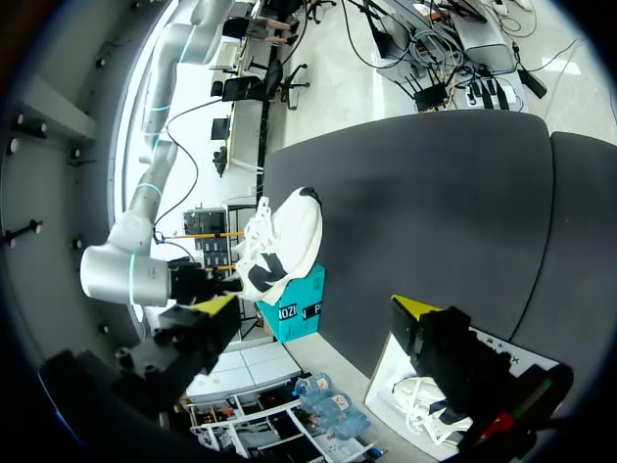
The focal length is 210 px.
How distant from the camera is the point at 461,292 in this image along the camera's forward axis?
0.280 meters

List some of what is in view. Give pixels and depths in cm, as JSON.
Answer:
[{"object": "white box", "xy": [384, 380], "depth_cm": 37.3}, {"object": "dark table mat", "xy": [434, 203], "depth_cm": 32.6}, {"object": "hanging sneaker", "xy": [283, 242], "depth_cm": 33.2}]

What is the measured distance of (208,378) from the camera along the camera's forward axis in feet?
7.216

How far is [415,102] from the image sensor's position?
0.844 m

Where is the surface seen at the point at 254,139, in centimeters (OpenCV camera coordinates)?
(-92.9, -156.0, 317.8)

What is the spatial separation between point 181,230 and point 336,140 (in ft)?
10.257

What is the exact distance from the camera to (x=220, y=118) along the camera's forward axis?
2622mm

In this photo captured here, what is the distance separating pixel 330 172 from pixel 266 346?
3524mm

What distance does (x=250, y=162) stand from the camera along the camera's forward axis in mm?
3248

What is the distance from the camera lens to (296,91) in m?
2.269

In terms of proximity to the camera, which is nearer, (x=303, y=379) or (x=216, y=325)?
(x=216, y=325)

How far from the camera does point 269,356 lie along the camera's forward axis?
2.937m

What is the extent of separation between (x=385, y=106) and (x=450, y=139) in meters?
1.195

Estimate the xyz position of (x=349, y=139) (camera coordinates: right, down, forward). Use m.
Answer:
(0.110, -0.249, 0.513)

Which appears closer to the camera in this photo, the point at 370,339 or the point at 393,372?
the point at 393,372

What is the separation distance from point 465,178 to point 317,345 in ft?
8.241

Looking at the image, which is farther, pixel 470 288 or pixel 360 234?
pixel 360 234

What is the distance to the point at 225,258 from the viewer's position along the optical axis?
2962mm
